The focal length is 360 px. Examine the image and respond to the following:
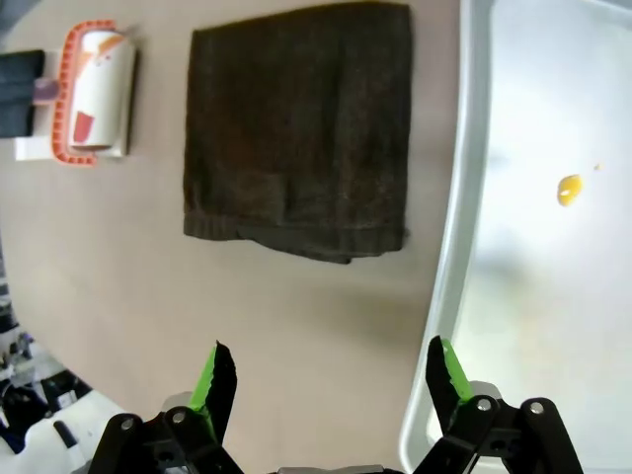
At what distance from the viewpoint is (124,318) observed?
0.35 meters

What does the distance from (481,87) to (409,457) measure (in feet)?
0.76

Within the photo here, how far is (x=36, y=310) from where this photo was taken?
481 millimetres

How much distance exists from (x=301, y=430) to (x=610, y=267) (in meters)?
0.26

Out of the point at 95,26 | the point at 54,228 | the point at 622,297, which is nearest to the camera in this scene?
the point at 622,297

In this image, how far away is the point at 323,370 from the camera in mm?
258

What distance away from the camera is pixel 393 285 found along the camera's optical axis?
0.22 meters

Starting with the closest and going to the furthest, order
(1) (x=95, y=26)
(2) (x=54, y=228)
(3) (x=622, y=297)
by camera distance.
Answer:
(3) (x=622, y=297) < (1) (x=95, y=26) < (2) (x=54, y=228)

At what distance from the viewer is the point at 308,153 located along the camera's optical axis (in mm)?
223

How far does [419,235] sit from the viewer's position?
0.695 ft

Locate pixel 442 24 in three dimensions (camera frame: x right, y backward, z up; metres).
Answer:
(0.077, -0.181, 0.133)

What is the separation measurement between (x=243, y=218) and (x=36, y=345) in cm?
210.7

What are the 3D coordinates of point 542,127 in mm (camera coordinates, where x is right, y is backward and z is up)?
(128, -169, 65)

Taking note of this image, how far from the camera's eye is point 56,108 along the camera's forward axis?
24.9 cm

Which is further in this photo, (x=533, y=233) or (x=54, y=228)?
(x=54, y=228)

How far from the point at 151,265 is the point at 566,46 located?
1.207 ft

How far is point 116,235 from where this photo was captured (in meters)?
0.33

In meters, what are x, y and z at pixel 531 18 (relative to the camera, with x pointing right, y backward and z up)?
(0.127, -0.155, 0.133)

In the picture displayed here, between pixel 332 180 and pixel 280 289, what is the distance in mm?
90

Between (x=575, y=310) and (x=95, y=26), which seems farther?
(x=95, y=26)

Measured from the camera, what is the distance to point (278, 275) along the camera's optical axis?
10.17 inches

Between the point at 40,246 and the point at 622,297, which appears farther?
the point at 40,246

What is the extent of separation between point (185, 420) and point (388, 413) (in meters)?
0.19
